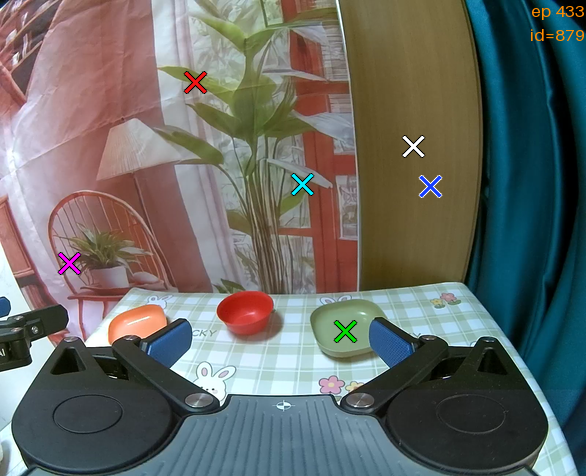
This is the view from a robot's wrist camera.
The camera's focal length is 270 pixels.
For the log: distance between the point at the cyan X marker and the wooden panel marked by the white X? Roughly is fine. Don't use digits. two hundred seventy millimetres
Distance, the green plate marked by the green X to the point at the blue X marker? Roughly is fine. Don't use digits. three hundred eighty-two millimetres
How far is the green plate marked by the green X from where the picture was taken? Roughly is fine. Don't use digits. five hundred thirty-two millimetres
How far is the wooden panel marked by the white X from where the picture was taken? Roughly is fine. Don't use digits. five hundred twenty-two millimetres
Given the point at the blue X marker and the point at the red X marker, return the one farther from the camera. the point at the blue X marker
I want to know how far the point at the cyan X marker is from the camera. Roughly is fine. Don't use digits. five hundred eighty-three millimetres
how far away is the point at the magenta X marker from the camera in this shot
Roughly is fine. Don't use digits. seven hundred twelve millimetres
